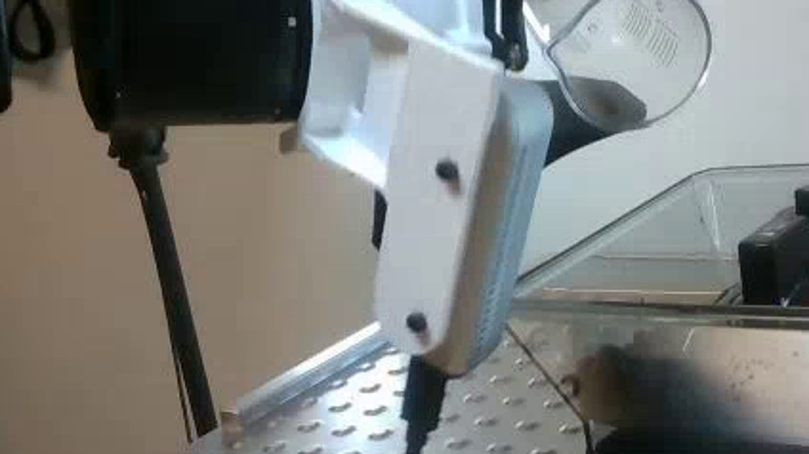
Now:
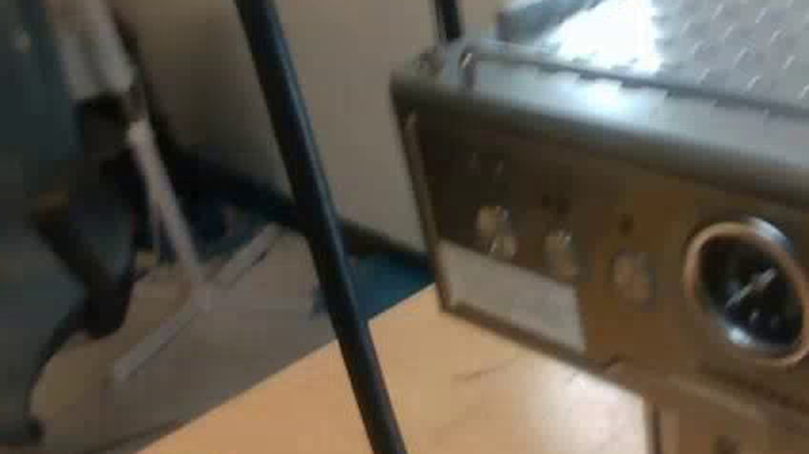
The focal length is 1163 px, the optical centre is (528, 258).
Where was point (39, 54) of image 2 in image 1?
out of view
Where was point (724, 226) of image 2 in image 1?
out of view
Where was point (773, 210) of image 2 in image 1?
out of view
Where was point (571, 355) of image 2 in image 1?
out of view
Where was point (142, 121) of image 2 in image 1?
out of view
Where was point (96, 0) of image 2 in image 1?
out of view
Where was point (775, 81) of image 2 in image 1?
out of view
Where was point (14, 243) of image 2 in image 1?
out of view
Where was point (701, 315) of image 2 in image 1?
out of view
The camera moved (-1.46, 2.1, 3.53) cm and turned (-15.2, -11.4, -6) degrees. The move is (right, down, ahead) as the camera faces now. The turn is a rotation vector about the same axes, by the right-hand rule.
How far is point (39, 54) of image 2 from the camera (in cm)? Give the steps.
Match in image 1: out of view, so can't triangulate
Depth by eye ≈ 151.5 cm
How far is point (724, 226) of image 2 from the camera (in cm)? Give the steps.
Match in image 1: out of view, so can't triangulate
Depth by eye ≈ 30.5 cm
